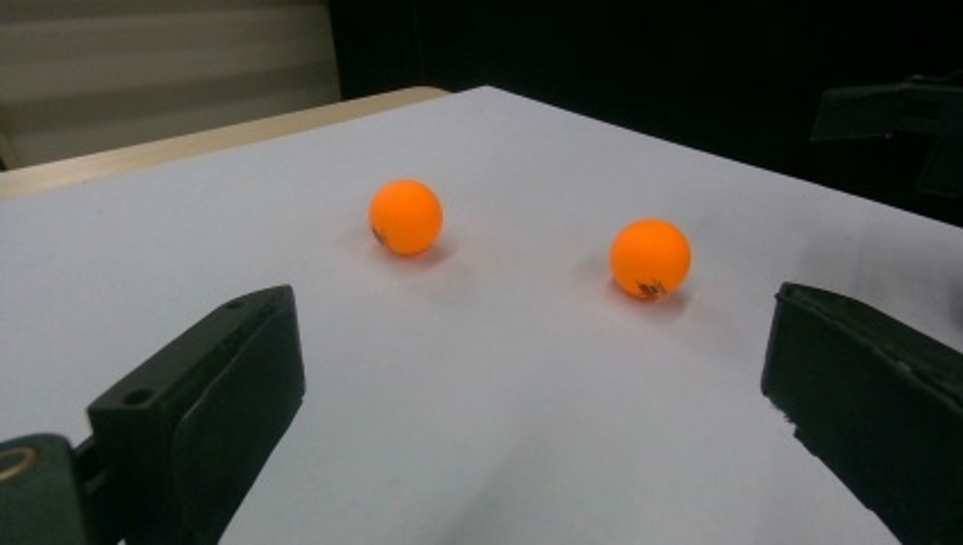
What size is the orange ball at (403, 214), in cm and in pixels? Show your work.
Real size ≈ 3.8 cm
Opposite edges: (379, 190), (431, 241)
Size in the image = √((431 − 379)² + (241 − 190)²) = 73 px
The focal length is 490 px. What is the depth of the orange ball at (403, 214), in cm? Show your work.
Distance from the camera = focal length × real size ÷ size in the image = 490 × 3.8 ÷ 73 = 25.5 cm
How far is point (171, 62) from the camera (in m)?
1.30
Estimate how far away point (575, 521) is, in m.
0.16
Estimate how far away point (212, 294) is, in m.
0.24
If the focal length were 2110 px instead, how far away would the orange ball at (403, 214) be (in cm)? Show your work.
Distance from the camera = focal length × real size ÷ size in the image = 2110 × 3.8 ÷ 73 = 109.8 cm
